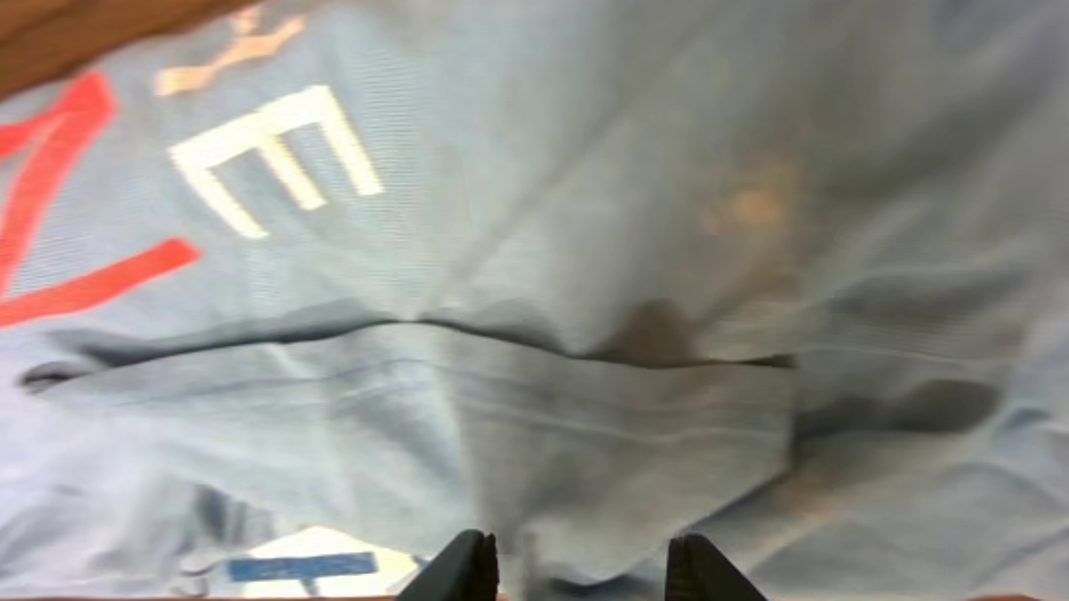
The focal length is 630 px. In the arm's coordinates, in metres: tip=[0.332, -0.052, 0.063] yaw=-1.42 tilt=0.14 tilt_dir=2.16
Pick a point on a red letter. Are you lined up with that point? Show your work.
Red letter: at (72, 121)
Where the gripper would land: (612, 367)
Offset right in the picture ≈ -0.102 m
Offset up in the picture ≈ 0.054 m
Picture right, in the arm's axes = (cos(yaw), sin(yaw)) = (cos(-1.42), sin(-1.42)) = (0.150, -0.989)
Picture up, in the arm's axes = (-sin(yaw), cos(yaw)) = (0.989, 0.150)
Move = offset right * picture right + offset up * picture up = -0.102 * (0.150, -0.989) + 0.054 * (0.989, 0.150) = (0.038, 0.109) m
Goal = tip + move = (0.332, -0.052) + (0.038, 0.109) = (0.370, 0.057) m
Length of the move = sqrt(0.038^2 + 0.109^2) = 0.115 m
Lined up (within 0.02 m)? 0.115 >= 0.02, so no
